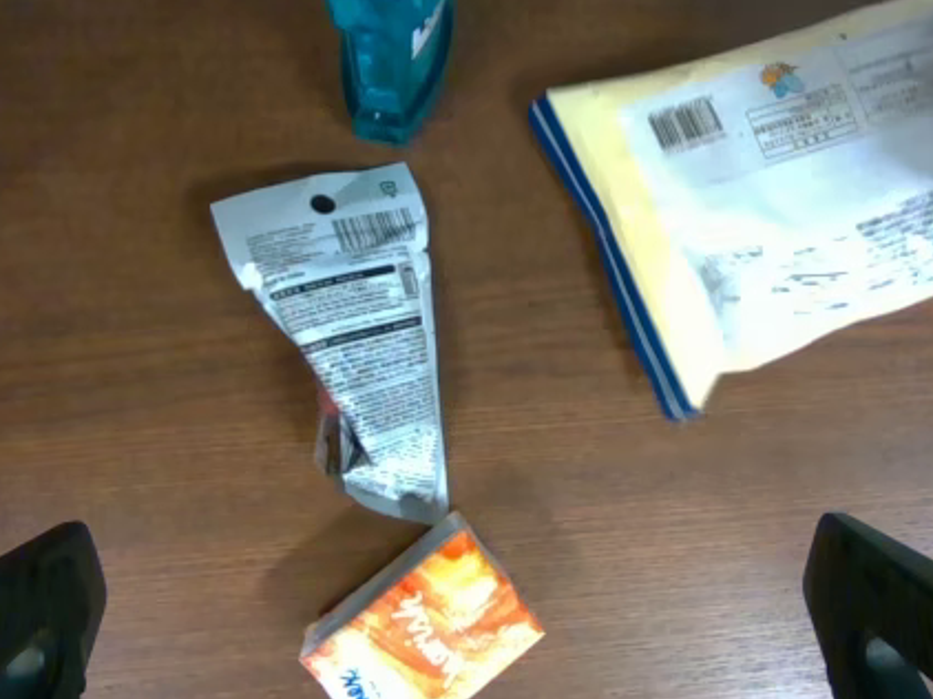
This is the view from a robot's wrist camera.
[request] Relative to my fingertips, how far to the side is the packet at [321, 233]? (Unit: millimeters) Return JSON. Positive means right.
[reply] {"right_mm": -51}
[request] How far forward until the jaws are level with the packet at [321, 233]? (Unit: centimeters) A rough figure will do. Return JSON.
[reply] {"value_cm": 18}
